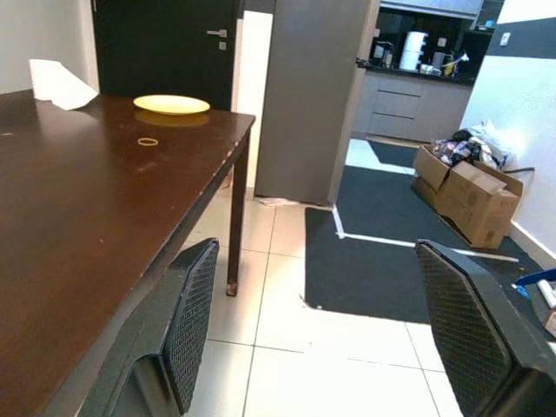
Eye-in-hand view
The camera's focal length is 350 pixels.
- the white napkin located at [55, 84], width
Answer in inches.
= 3.7
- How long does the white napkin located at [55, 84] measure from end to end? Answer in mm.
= 158
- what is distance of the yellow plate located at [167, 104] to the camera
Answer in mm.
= 945
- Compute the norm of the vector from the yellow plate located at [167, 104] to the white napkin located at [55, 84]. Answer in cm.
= 26.1
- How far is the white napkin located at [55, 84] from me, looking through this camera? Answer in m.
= 0.845
